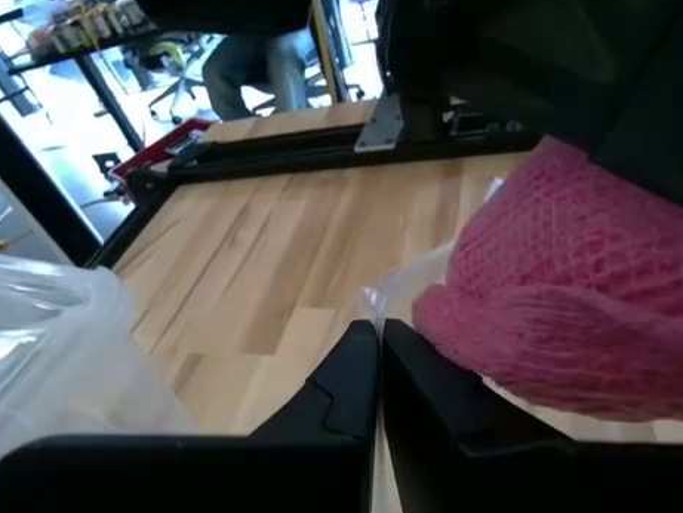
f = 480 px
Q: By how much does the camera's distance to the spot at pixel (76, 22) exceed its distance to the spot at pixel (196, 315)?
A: 154.1 cm.
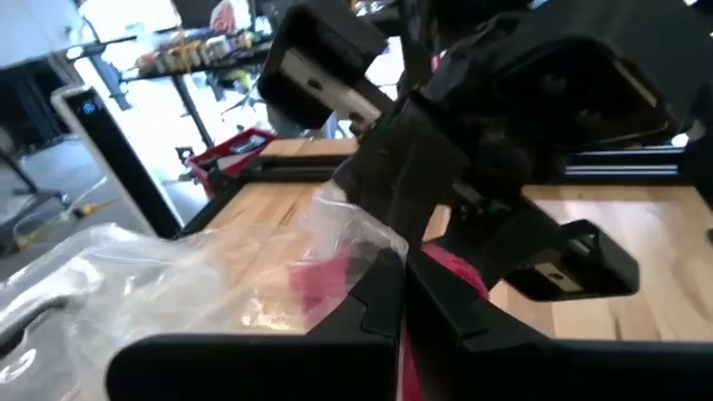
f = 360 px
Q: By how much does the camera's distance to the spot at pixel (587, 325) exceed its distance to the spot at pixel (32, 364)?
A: 9.9 cm.
